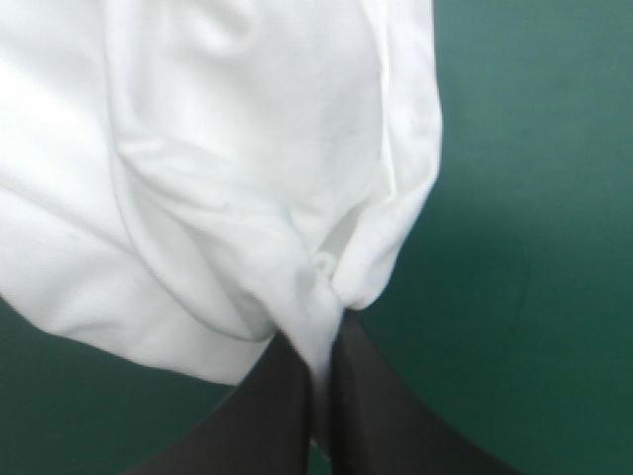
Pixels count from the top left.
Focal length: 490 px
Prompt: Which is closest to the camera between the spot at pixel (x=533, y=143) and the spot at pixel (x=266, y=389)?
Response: The spot at pixel (x=266, y=389).

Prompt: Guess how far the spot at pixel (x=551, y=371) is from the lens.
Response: 16.4 centimeters.

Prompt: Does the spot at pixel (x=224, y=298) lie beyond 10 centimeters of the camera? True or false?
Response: True.

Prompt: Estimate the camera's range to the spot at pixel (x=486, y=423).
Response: 17.2 centimeters.

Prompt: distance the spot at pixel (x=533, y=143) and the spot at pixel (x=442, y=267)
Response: 4.7 centimeters.

